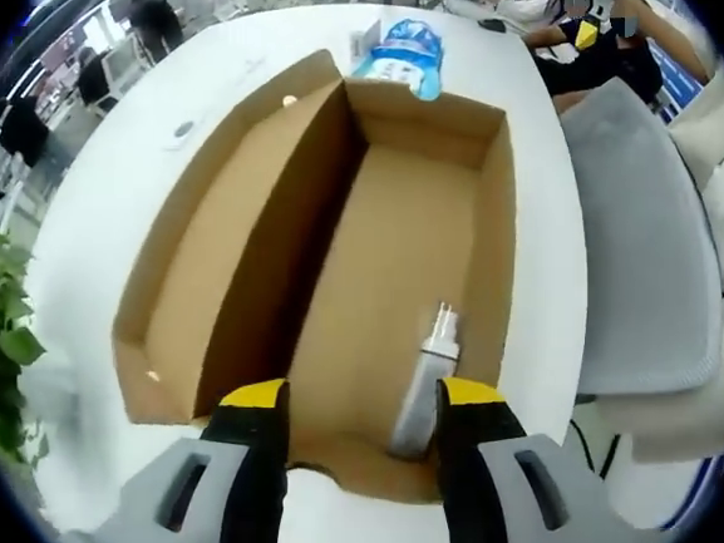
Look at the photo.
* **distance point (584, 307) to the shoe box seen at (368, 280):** 23.4 cm.
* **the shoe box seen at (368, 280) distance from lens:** 22.4 cm.
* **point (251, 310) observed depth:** 16.2 cm.
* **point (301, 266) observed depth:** 21.9 cm.
